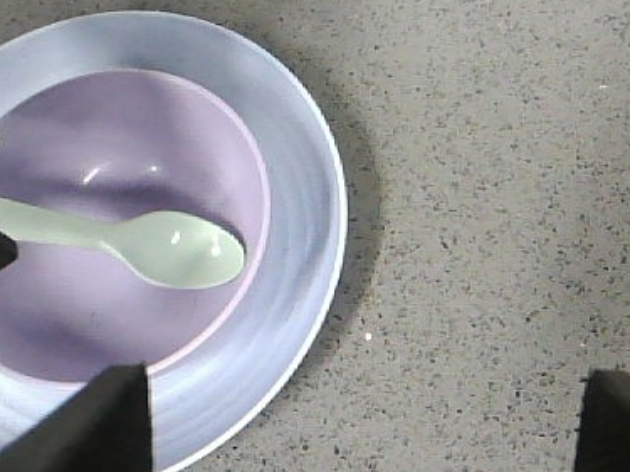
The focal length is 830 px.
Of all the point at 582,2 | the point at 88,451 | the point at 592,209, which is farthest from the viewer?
the point at 582,2

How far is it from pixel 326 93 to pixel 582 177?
130 millimetres

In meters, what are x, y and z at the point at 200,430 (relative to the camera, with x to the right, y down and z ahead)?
(-0.045, 0.078, 0.335)

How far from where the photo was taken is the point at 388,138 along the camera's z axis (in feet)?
1.29

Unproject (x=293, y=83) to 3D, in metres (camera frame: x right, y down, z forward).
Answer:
(-0.010, -0.069, 0.372)

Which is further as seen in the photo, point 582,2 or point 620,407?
point 582,2

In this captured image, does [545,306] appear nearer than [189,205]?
Yes

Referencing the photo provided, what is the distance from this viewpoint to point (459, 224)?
371 mm

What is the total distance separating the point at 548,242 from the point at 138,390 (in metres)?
0.28

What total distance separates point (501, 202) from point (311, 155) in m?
0.09

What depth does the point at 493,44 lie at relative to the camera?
0.41 meters

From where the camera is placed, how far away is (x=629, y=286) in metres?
0.35

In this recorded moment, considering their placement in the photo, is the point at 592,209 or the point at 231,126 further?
the point at 592,209

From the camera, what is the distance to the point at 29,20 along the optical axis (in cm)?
46.1

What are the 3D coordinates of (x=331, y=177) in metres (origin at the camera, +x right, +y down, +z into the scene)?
(0.008, -0.026, 0.360)

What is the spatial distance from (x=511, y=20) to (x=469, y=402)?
0.19 metres

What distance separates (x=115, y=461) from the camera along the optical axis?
10.5 centimetres

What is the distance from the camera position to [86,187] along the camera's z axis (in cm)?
39.2

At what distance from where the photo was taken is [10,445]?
0.303ft

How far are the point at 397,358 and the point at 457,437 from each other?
0.135 ft

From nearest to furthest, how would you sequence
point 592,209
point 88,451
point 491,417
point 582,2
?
point 88,451 < point 491,417 < point 592,209 < point 582,2

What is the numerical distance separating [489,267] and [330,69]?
0.13 meters

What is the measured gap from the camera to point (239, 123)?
33.5cm
